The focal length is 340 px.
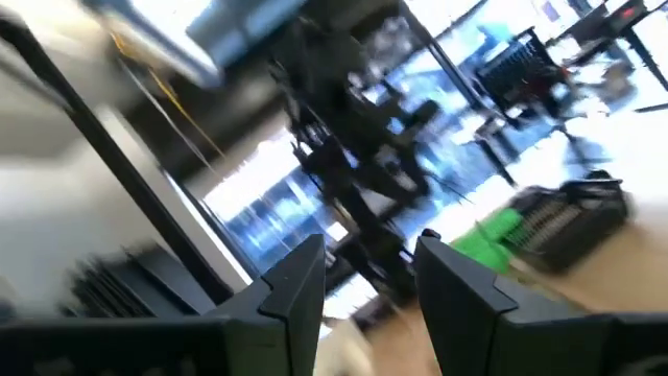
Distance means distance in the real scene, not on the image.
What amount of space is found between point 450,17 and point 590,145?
1705 mm

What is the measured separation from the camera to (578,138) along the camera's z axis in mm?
3176

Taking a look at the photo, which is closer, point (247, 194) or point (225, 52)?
point (225, 52)

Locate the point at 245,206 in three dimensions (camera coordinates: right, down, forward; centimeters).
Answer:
(-103.1, 18.5, 365.8)

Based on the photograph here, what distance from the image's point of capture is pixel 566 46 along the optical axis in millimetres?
2488

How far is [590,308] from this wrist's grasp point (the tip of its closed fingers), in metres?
0.397

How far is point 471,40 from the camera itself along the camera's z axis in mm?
3041

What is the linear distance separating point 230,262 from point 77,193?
1.453 m

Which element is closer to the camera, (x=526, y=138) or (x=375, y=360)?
(x=375, y=360)

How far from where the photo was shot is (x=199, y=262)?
2.447 ft

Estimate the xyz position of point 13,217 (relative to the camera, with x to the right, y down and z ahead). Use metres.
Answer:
(-2.185, 0.191, 2.233)

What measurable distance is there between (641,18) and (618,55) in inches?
38.39

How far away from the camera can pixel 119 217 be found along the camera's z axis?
9.431ft

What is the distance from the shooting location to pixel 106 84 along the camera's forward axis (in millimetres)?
2733

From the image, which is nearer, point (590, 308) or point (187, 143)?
point (590, 308)

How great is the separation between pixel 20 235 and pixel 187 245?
2.304 metres

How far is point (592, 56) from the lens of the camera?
7.817 feet

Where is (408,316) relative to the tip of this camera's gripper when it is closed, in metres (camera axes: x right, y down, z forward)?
(0.131, 0.251, 0.604)

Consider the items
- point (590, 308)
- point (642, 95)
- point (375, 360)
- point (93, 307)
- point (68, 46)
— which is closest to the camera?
point (590, 308)

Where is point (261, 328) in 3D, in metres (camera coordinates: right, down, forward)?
(-0.011, 0.018, 0.045)

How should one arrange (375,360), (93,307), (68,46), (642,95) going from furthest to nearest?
1. (642,95)
2. (68,46)
3. (93,307)
4. (375,360)

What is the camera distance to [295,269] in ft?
0.255

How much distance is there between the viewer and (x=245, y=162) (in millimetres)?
3438

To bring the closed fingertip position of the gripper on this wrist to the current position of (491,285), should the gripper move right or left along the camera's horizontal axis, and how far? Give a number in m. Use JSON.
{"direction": "right", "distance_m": 0.021}

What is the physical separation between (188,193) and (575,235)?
3538 mm

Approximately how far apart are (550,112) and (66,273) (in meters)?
4.229

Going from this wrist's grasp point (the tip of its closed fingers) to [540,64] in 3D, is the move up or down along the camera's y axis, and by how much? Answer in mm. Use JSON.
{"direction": "up", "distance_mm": 927}
